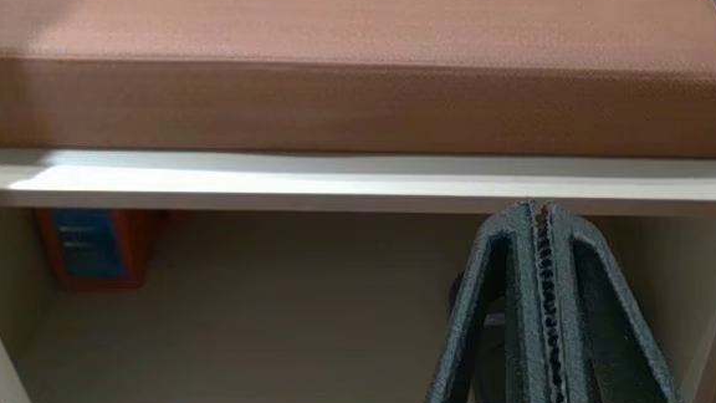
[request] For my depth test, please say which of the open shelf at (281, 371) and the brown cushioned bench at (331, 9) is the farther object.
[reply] The open shelf is more distant.
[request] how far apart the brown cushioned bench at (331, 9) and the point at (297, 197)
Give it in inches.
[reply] I'd say 6.5 inches.
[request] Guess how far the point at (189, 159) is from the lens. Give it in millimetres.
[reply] About 690 millimetres from the camera.
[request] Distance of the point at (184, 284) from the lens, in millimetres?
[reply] Looks like 1073 millimetres.
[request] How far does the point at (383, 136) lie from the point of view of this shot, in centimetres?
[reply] The point at (383, 136) sits about 67.1 centimetres away.
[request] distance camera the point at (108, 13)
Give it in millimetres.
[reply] It's about 703 millimetres away.
